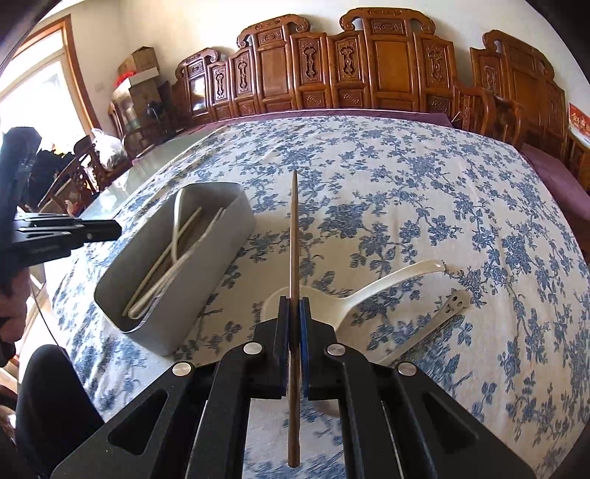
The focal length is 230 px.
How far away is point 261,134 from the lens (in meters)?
0.56

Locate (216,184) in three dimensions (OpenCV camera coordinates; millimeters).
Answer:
(-102, -85, 280)

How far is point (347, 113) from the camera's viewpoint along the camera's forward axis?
0.95 meters

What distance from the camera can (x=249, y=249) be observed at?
258mm

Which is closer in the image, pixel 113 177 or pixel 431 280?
pixel 431 280

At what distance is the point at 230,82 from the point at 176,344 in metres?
1.69

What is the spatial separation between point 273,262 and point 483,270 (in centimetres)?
22.7

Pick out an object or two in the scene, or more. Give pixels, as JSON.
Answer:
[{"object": "brown chopstick", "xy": [293, 235]}]

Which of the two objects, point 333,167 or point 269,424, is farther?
point 333,167

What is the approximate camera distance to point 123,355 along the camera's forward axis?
181 mm

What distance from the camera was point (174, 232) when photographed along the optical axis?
0.25 metres

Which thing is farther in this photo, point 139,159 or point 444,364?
point 139,159

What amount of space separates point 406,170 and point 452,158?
13.1 centimetres

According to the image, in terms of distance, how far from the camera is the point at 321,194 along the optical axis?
0.31 meters

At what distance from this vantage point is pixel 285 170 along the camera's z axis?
1.215 ft

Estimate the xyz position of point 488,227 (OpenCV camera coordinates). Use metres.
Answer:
(0.247, -0.027, 0.208)

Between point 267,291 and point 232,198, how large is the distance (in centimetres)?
13.9

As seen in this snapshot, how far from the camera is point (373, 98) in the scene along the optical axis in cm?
97.0
